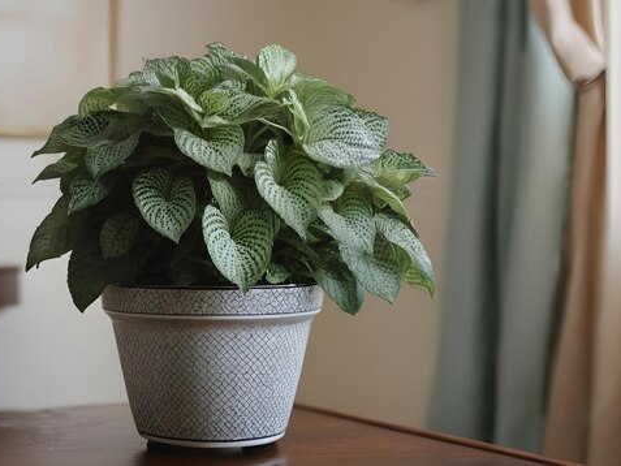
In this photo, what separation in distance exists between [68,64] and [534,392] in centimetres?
142

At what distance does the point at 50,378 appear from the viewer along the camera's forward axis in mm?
2738

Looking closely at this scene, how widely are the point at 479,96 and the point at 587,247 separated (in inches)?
19.4

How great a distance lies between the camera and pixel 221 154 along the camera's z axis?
1.10m

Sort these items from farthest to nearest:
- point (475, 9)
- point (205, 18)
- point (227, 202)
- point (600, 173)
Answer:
point (205, 18)
point (475, 9)
point (600, 173)
point (227, 202)

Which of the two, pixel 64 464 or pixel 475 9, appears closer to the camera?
pixel 64 464

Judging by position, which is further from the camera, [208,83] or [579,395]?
[579,395]

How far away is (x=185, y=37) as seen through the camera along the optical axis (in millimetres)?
2839

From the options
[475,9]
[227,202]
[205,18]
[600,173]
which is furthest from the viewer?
[205,18]

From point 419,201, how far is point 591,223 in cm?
59

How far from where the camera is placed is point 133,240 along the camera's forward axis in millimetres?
1146

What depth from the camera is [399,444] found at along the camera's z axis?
1303mm

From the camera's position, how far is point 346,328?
2837 millimetres

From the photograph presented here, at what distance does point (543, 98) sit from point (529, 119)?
0.05 metres

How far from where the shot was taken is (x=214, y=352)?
113cm

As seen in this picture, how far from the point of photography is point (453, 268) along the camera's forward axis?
7.83ft

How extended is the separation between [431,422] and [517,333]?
1.28 feet

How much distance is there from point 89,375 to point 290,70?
1755mm

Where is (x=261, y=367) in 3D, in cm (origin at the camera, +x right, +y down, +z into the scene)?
(-5, 15, 116)

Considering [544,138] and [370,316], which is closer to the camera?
[544,138]

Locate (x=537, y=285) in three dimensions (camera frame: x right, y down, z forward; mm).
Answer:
(448, 104, 2130)

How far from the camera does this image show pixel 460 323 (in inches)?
93.0

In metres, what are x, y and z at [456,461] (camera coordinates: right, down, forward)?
(0.16, 0.26, 1.21)
